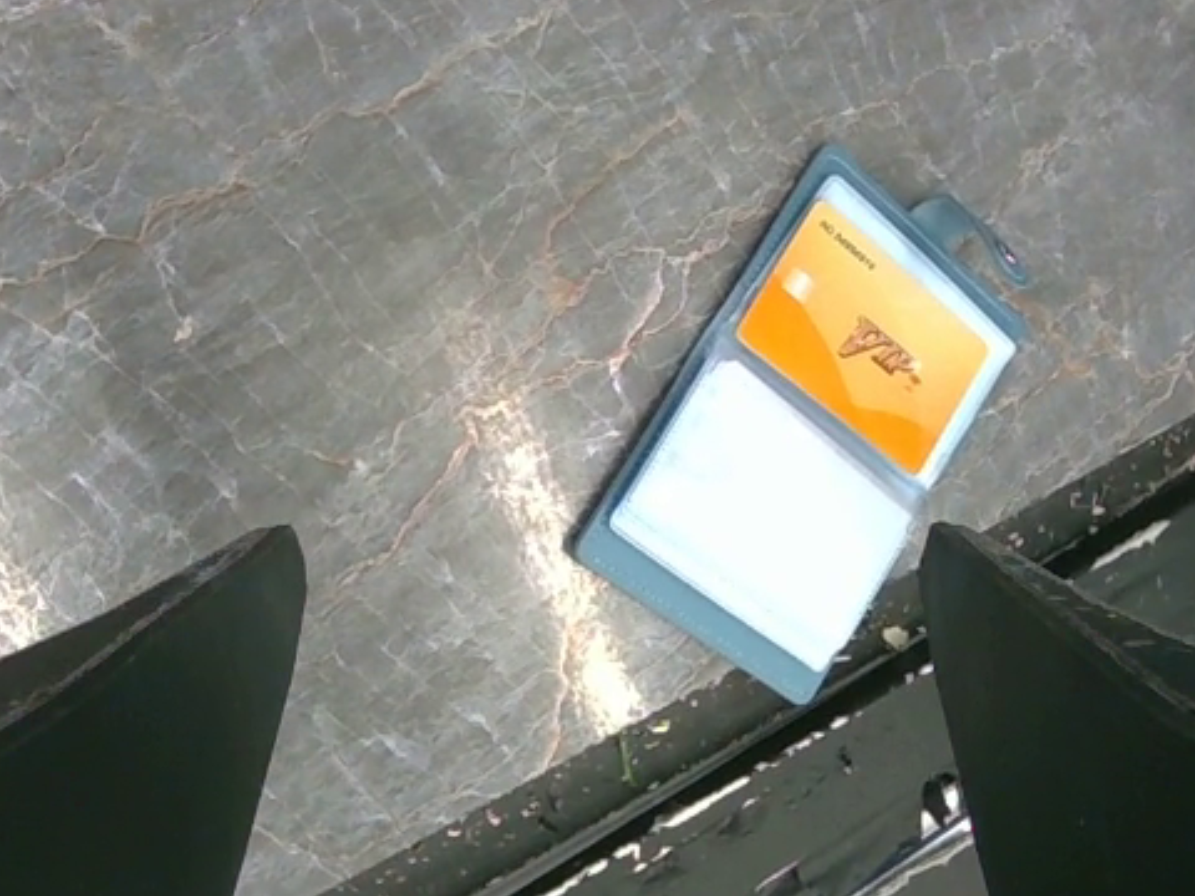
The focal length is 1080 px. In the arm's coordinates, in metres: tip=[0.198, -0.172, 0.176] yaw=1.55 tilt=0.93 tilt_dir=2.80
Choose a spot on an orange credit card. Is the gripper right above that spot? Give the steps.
Orange credit card: at (852, 327)
Where the gripper would land: (382, 473)
Error right in the image ≈ 0.150 m
Error up in the image ≈ 0.044 m
Image right, in the arm's axes = (cos(yaw), sin(yaw)) = (cos(1.55), sin(1.55)) = (0.021, 1.000)
Image up, in the arm's axes = (-sin(yaw), cos(yaw)) = (-1.000, 0.021)
Move = error right × image right + error up × image up = 0.150 × (0.021, 1.000) + 0.044 × (-1.000, 0.021) = (-0.041, 0.151) m
New position = tip + move = (0.198, -0.172) + (-0.041, 0.151) = (0.157, -0.021) m
Length of the move = √((-0.041)² + 0.151²) = 0.156 m
Lined up (within 0.02 m)? 0.156 ≥ 0.02, so no
